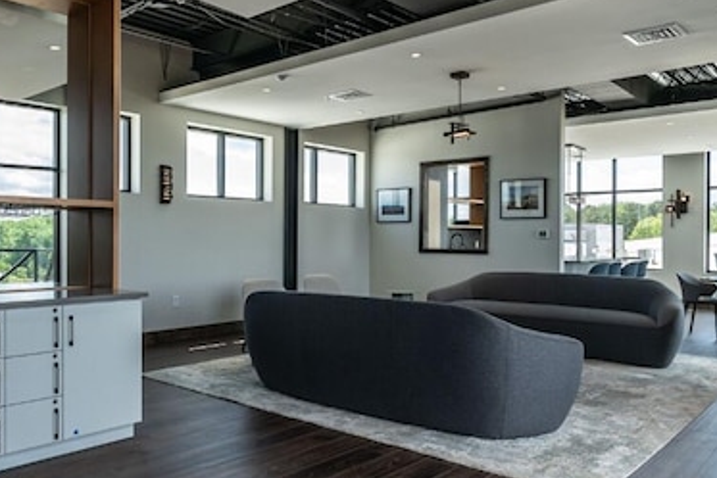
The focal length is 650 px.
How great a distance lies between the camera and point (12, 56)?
4133 millimetres

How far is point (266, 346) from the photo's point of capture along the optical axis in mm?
5155

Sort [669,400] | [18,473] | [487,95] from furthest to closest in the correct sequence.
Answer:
[487,95] → [669,400] → [18,473]

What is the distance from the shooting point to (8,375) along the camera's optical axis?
3.33 metres

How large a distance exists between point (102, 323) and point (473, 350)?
7.41 ft

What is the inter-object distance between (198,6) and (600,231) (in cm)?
1098

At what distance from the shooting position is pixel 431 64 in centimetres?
650

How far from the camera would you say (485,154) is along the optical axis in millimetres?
9963

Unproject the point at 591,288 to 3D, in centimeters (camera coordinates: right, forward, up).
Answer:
(257, 773, -57)

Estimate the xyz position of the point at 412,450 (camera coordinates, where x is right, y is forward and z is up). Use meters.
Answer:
(0.31, 3.95, -1.27)

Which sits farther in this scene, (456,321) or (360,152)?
(360,152)

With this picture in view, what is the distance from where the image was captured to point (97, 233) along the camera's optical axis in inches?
166

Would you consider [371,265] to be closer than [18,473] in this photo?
No

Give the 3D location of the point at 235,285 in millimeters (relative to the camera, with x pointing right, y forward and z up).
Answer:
(-1698, 8708, -633)

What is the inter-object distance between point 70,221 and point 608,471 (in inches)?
144

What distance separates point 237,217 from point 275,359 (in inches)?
157

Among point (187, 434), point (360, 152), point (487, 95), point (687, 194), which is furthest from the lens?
point (687, 194)

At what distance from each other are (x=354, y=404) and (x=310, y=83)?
3.74 m

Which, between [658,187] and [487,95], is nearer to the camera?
[487,95]

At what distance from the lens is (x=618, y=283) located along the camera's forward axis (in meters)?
7.53

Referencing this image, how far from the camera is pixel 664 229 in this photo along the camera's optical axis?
559 inches

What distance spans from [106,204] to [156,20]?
11.7 feet

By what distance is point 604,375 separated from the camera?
6298mm
